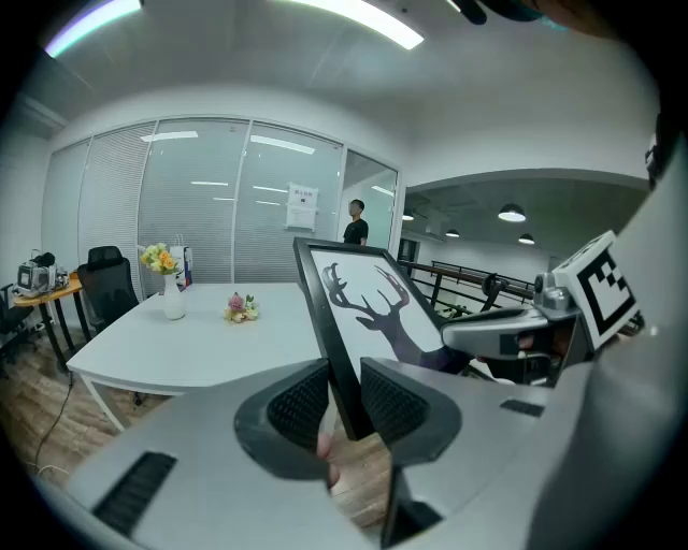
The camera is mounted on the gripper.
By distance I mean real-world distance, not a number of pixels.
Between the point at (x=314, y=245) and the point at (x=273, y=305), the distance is 81.0 centimeters.
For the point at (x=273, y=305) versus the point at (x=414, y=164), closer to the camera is the point at (x=273, y=305).
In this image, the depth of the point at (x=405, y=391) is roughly 6.3 centimeters.
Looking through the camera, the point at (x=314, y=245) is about 17.2 centimeters away.
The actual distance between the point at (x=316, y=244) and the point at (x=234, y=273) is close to 181.7 centimeters.
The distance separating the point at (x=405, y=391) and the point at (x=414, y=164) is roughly 302.3 centimeters.
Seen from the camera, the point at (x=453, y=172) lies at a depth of 164.3 centimeters.
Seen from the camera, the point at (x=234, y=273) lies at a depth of 157.1 centimeters.
